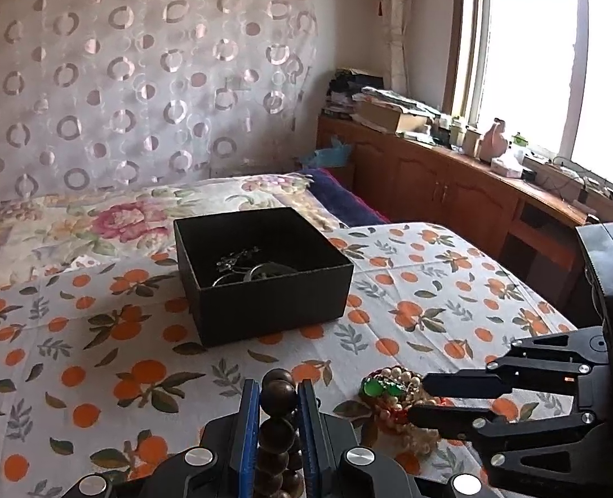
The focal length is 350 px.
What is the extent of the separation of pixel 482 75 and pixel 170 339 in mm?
2202

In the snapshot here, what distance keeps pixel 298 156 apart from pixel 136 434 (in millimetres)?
2307

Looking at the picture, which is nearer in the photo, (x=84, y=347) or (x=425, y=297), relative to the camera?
(x=84, y=347)

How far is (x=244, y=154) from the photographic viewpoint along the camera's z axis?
7.130 feet

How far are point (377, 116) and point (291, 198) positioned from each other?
2.994 ft

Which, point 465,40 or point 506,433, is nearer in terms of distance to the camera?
point 506,433

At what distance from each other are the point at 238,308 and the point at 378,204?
1783 mm

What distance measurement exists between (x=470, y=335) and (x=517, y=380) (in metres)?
0.137

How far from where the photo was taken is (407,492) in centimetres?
5.9

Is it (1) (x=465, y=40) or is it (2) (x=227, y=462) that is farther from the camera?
(1) (x=465, y=40)

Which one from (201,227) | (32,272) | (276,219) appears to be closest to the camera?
(201,227)

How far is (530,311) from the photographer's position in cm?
36.2

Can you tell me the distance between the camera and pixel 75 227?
3.206 feet

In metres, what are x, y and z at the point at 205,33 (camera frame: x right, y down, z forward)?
(-0.552, -1.303, 1.704)

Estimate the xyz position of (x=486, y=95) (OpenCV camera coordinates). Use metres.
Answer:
(1.082, -0.960, 1.743)

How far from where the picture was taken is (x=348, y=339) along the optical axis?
28.3 cm

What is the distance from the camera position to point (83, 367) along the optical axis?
215 millimetres

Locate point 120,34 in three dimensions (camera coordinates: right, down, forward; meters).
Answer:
(-0.979, -1.263, 1.466)

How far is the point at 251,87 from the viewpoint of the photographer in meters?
1.996

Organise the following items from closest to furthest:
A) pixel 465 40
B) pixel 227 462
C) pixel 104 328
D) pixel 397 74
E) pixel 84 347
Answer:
pixel 227 462 → pixel 84 347 → pixel 104 328 → pixel 465 40 → pixel 397 74

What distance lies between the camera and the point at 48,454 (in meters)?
0.144

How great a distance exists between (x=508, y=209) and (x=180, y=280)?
1.339 meters

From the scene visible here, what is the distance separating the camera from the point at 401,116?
1.721 metres
